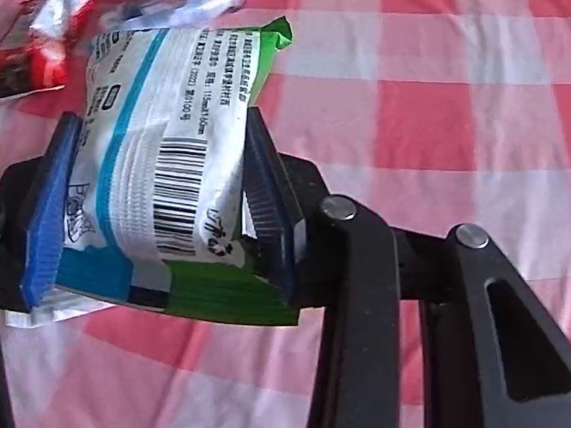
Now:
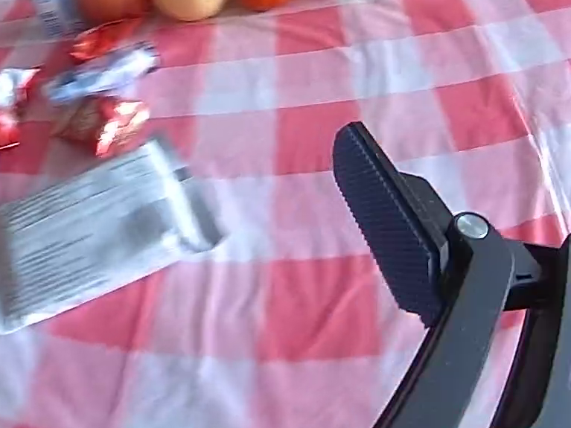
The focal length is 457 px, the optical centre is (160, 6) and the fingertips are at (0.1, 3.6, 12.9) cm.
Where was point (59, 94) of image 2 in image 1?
[121, 29]
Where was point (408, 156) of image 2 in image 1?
[520, 167]
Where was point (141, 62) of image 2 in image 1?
[221, 0]
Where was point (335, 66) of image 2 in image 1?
[445, 37]
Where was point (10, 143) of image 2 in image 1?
[55, 85]
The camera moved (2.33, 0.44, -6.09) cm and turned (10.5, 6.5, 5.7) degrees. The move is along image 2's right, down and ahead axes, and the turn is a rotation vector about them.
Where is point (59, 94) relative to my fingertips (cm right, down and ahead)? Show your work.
Same point in image 1: (121, 29)
Lens distortion: too large to triangulate
Estimated depth ~ 33.7 cm
Right of the camera ~ -7.7 cm
Down from the camera ~ 6.7 cm
Offset = (right, down, depth) - fingertips = (-7.7, 6.7, 33.7) - (0.1, 3.6, 12.9) = (-7.8, 3.1, 20.8) cm
Would closing now pinch that exact spot? no
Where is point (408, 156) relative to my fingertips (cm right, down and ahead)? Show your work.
Same point in image 1: (520, 167)
Lens distortion: too large to triangulate
Estimated depth ~ 22.7 cm
Right of the camera ~ 14.4 cm
Down from the camera ~ 8.7 cm
Offset = (right, down, depth) - fingertips = (14.4, 8.7, 22.7) - (0.1, 3.6, 12.9) = (14.3, 5.1, 9.8) cm
Would closing now pinch that exact spot? no
